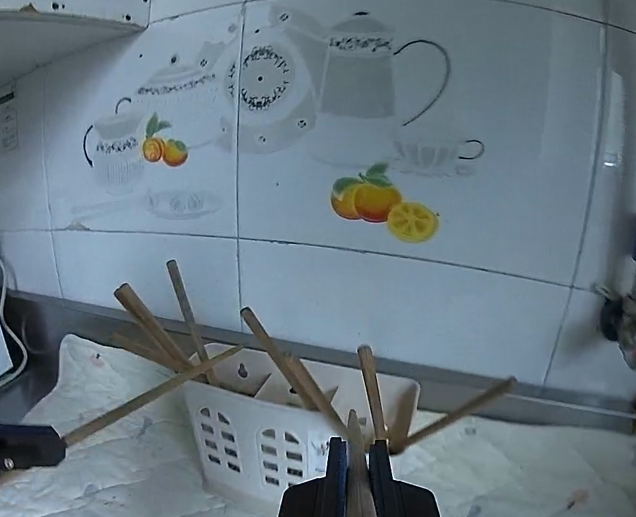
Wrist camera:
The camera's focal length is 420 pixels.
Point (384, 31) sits 0.33m from the camera.
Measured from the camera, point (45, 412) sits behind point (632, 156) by 0.18m.
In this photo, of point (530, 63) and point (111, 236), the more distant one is point (111, 236).
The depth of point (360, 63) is 0.35m.
